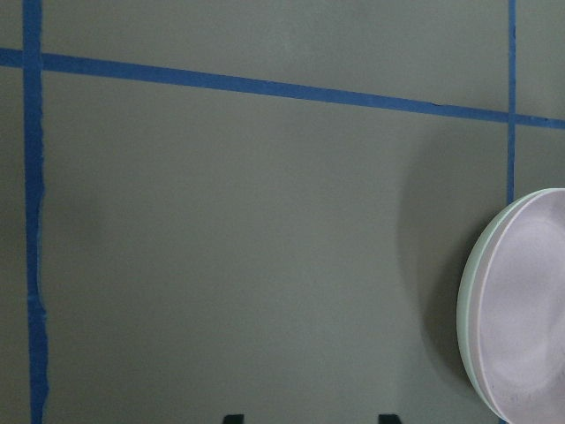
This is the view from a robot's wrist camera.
Please tell me the depth of the surface at [407, 158] as seen from the camera. Report lengths in mm. A rough figure will do.
approx. 341 millimetres
Say the depth of the surface at [440, 365]. Report lengths in mm. A rough figure will do.
approx. 366 millimetres
Figure out the depth difference between the surface at [492, 83] and the closer surface at [173, 374]
Report lengths in mm. A rough figure will do.
approx. 107 millimetres
